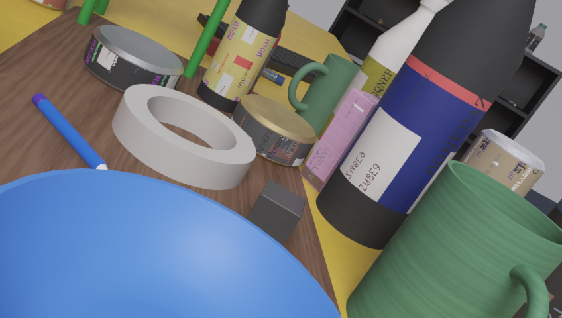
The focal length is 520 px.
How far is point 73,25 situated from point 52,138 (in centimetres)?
24.6

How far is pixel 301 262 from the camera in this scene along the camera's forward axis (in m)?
0.358

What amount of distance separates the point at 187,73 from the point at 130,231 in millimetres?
348

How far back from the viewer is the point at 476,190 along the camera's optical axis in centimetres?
34.2

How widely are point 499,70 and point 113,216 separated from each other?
0.288 m

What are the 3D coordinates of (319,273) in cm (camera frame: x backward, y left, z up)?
(-35.7, -2.6, -7.9)

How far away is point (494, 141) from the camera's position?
0.373m

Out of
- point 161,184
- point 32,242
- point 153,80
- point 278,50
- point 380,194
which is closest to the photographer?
point 32,242

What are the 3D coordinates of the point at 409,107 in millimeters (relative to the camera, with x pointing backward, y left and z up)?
(-397, -98, 39)

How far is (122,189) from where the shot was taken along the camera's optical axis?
254mm

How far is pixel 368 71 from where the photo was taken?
0.535m

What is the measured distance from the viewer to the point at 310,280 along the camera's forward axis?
259 mm

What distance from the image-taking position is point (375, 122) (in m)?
0.420

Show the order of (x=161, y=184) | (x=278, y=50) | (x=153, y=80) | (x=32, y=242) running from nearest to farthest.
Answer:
1. (x=32, y=242)
2. (x=161, y=184)
3. (x=153, y=80)
4. (x=278, y=50)

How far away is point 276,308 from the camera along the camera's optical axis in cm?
25.7

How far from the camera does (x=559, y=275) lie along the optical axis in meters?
0.370

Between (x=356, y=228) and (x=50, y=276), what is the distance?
10.34 inches

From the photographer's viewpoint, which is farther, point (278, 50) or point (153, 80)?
point (278, 50)

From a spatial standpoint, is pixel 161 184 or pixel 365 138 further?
pixel 365 138

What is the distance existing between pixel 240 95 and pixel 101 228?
313 mm

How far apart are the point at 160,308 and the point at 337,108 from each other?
0.360 m

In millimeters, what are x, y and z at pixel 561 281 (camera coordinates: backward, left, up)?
(-369, -200, -87)

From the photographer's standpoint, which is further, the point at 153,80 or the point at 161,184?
the point at 153,80
